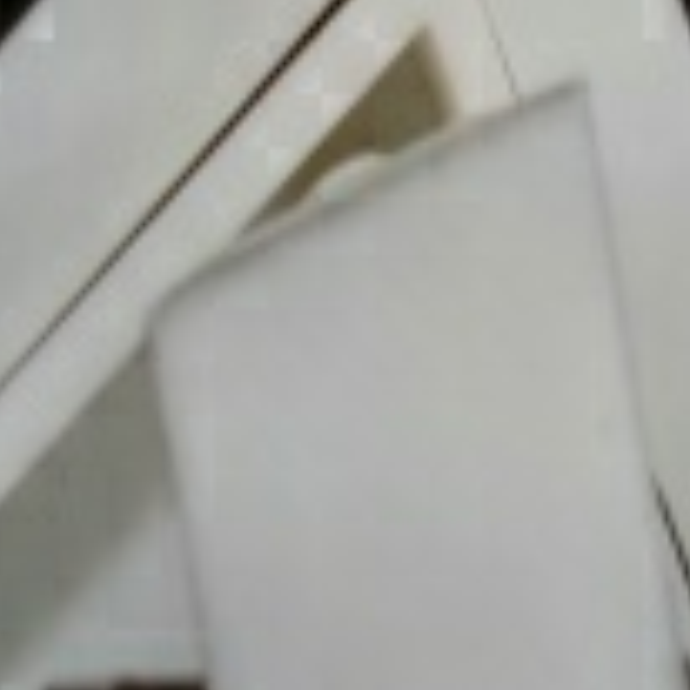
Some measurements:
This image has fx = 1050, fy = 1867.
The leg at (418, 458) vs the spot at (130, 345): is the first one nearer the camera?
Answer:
Yep.
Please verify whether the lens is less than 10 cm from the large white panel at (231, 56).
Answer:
Nope.
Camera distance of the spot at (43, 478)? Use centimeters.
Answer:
16.7 cm from the camera.
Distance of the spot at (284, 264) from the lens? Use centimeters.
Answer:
The camera is 7.4 cm from the spot at (284, 264).
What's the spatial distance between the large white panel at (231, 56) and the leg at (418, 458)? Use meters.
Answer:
They're about 0.065 m apart.
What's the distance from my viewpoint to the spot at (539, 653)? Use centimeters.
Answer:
Roughly 7.5 cm.
